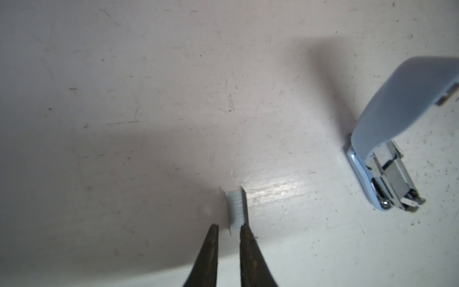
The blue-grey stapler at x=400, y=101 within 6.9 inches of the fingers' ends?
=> Yes
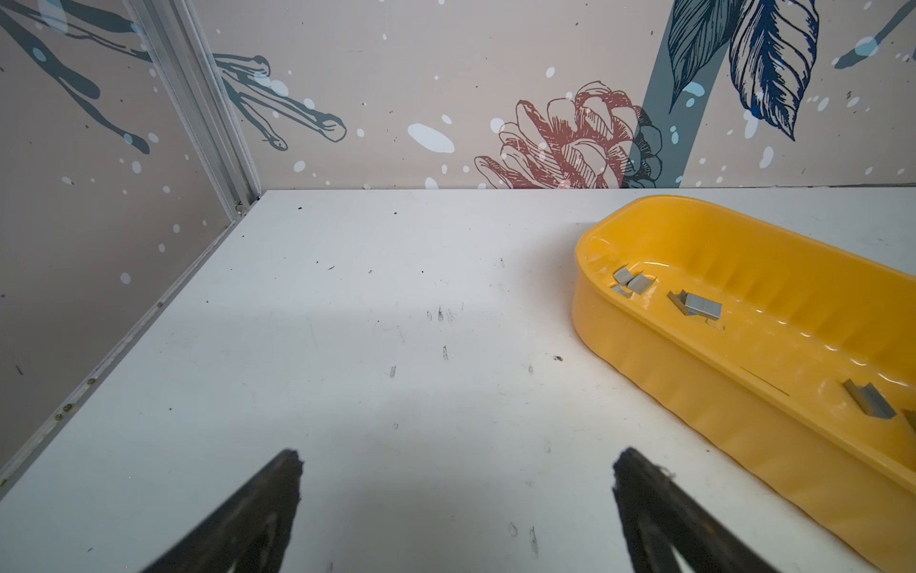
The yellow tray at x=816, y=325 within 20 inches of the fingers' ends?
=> Yes
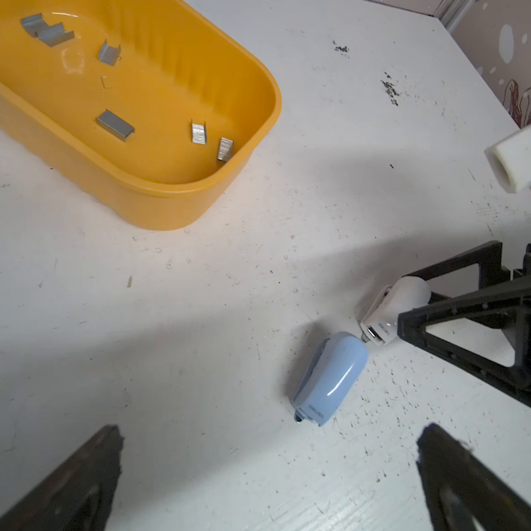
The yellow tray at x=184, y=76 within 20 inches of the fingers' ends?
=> Yes
